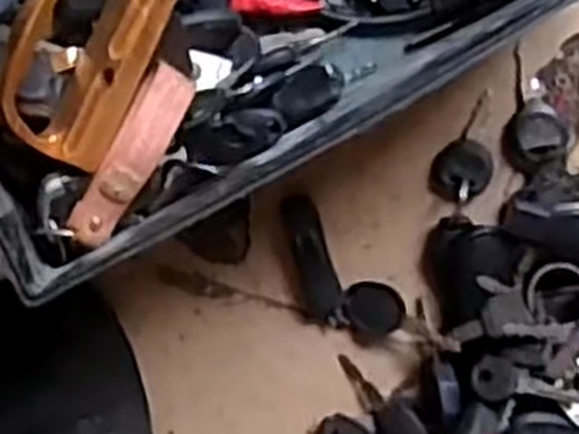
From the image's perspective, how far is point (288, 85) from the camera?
1.669ft

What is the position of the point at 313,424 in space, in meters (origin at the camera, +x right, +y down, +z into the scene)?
(0.011, 0.108, 0.551)

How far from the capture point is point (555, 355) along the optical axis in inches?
20.07

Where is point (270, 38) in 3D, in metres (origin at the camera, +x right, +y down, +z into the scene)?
(-0.010, -0.092, 0.527)

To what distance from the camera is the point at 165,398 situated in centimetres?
54.2

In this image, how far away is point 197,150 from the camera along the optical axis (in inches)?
18.57

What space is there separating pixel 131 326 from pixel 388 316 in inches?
5.21

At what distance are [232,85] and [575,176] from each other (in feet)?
0.601

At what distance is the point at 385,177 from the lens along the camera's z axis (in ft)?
1.801

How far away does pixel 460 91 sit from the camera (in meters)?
0.548

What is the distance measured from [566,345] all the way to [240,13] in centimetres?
22.2

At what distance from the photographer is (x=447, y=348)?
53.1cm

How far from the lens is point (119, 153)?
1.451ft

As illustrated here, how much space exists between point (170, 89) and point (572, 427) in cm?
24.0

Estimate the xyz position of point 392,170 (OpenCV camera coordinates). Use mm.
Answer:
(53, -25, 550)

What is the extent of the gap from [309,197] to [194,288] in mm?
77

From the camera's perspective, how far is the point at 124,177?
444mm
